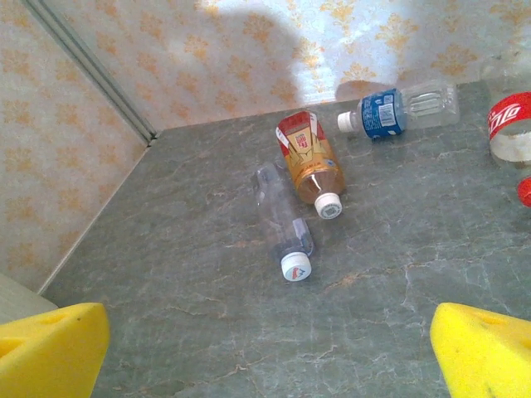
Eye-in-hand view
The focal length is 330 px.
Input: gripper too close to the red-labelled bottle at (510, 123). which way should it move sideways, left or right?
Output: Left
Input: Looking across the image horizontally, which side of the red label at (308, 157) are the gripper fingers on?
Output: Left
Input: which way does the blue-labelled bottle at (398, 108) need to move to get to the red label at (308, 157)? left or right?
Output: Left
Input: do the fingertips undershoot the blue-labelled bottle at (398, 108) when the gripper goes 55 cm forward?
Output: No
